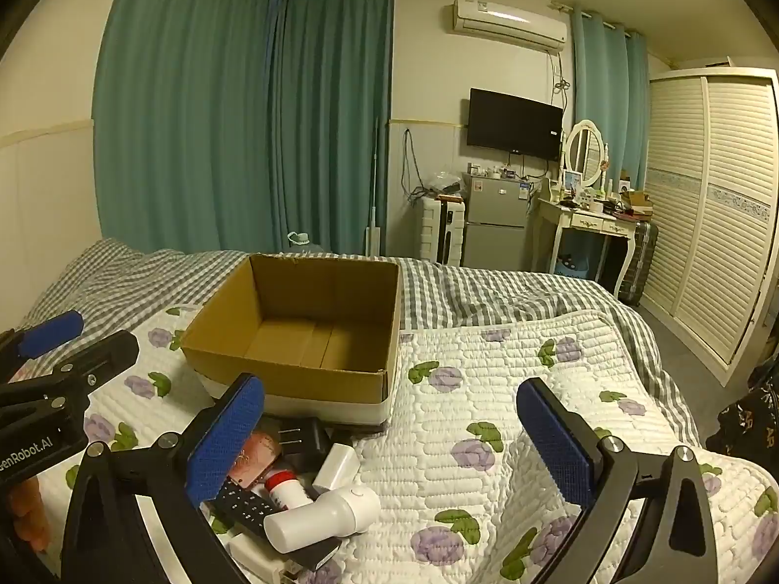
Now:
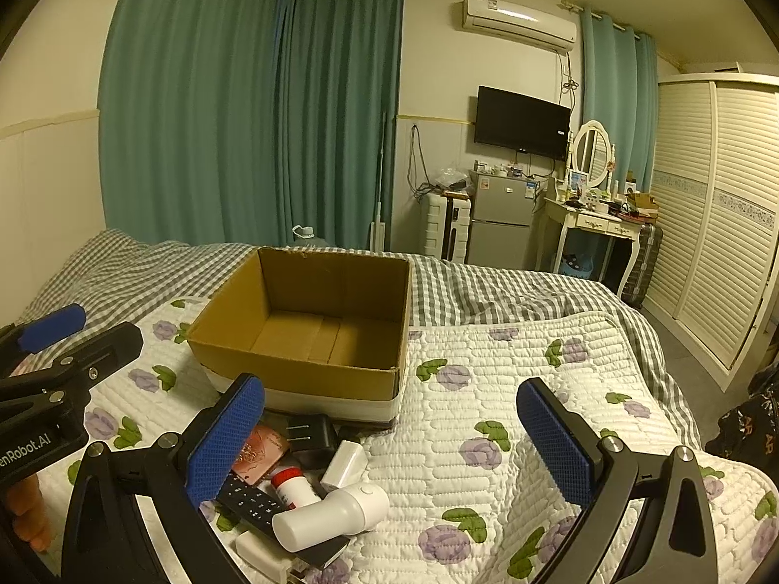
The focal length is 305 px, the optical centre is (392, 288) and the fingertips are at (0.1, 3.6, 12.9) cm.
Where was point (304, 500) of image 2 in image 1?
[296, 502]
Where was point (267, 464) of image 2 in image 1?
[260, 467]
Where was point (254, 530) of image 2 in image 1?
[248, 532]
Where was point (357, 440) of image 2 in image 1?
[349, 443]
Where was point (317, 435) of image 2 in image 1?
[308, 438]
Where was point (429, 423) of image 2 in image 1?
[420, 425]
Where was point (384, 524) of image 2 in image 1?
[376, 526]
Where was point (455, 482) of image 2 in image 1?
[448, 484]
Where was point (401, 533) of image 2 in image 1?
[393, 535]
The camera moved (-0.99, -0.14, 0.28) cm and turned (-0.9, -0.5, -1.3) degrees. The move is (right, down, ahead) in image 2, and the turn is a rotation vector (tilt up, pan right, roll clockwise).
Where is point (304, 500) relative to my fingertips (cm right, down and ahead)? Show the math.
Match in image 1: (296, 502)
Lens distortion: too large to triangulate
Depth ≈ 21.7 cm
Right of the camera ≈ -7.9 cm
Down from the camera ≈ 19.0 cm
From the fingertips = (right, down, depth) - fingertips = (-7.9, 19.0, 21.7) - (0.1, 3.6, 12.9) = (-8.0, 15.4, 8.8) cm
If I closed now, would that point be between the fingertips? no
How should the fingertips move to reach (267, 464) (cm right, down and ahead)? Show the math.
Match in image 1: (260, 467)
Lens distortion: too large to triangulate
Depth ≈ 24.1 cm
Right of the camera ≈ -12.1 cm
Down from the camera ≈ 17.0 cm
From the fingertips = (right, down, depth) - fingertips = (-12.1, 17.0, 24.1) - (0.1, 3.6, 12.9) = (-12.2, 13.4, 11.2) cm
If I closed now, would that point be between the fingertips? no
